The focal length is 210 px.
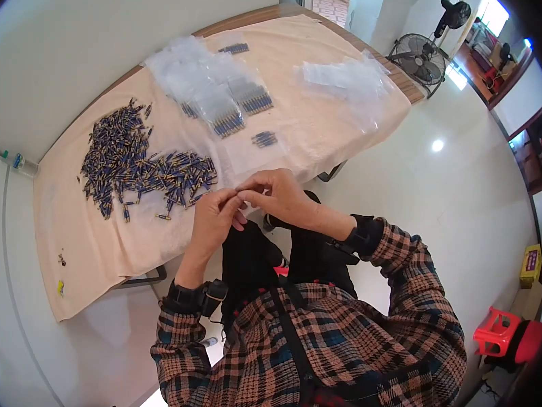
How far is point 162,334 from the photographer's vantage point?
0.266 meters

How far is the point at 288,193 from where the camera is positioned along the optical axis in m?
0.297

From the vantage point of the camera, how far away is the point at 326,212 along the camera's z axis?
0.996ft

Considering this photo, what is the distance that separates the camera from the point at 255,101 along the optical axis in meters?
0.441

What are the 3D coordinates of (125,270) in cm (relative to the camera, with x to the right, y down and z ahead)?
(-30.7, 14.4, 34.9)

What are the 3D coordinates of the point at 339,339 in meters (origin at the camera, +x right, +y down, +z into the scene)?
(0.094, 0.177, 0.222)

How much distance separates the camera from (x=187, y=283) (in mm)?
280

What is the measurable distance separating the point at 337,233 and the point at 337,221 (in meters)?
0.019

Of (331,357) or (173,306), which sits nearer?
(331,357)

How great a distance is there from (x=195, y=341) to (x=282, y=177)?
319mm

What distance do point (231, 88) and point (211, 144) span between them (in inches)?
5.85

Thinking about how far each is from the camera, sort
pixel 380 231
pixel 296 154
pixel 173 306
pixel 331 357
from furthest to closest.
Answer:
1. pixel 296 154
2. pixel 380 231
3. pixel 173 306
4. pixel 331 357

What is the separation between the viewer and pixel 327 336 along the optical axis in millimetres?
230

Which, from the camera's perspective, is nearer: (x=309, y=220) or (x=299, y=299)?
(x=309, y=220)

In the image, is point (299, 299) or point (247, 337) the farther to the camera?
point (299, 299)

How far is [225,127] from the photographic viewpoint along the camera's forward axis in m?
0.424

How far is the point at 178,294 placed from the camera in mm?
279

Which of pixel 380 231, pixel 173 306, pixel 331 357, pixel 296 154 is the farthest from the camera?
pixel 296 154

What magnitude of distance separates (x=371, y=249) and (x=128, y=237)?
0.481 metres

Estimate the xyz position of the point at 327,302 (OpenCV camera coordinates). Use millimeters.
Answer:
(97, 163, 314)

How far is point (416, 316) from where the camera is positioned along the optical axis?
18.9 cm

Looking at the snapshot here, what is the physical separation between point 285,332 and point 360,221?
0.200 m

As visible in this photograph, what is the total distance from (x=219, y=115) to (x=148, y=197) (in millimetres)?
241
